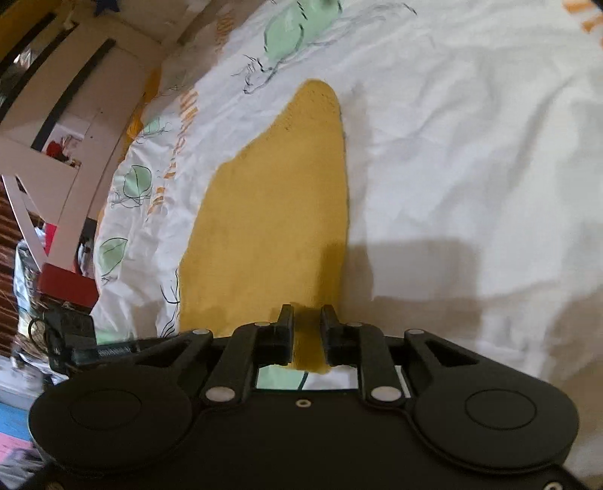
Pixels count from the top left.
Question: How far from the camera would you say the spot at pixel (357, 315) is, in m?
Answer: Maybe 0.162 m.

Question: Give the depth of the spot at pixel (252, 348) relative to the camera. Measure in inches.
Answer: 3.2 in, roughly.

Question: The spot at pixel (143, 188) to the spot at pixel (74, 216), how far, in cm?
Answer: ~42.3 cm

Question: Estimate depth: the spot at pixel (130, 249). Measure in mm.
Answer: Close to 492 mm.

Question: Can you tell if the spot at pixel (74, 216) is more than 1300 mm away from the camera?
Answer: No.

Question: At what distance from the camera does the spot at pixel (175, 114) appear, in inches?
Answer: 28.9 in.

